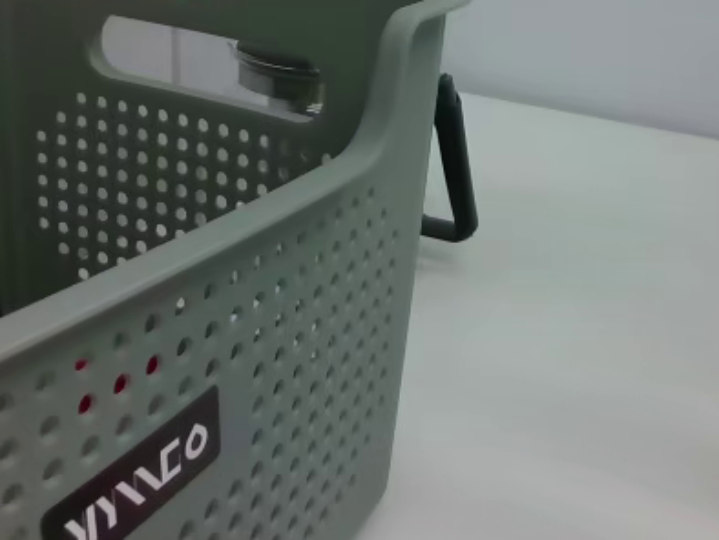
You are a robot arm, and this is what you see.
Operator: Estimate the camera's range to the surface at (250, 367).
[1] 0.430 metres [2] 0.284 metres [3] 0.187 metres [4] 0.651 metres
Robot: [2] 0.284 metres
Operator: how far away is the surface at (617, 506) from the camera in this shot
[1] 0.427 metres [2] 0.215 metres
Robot: [1] 0.427 metres
Operator: Please tell me the depth of the surface at (187, 221) as seen from the camera.
[1] 0.259 metres [2] 0.829 metres [3] 0.145 metres [4] 0.463 metres
Robot: [4] 0.463 metres
Operator: how far the surface at (187, 221) from the surface at (617, 506)
[1] 0.020 metres [2] 0.094 metres [3] 0.205 metres [4] 0.043 metres
Robot: [3] 0.205 metres
Operator: Which lies at the greater depth: the surface at (562, 57) or the surface at (625, 311)?
[1] the surface at (625, 311) [2] the surface at (562, 57)
Robot: [2] the surface at (562, 57)
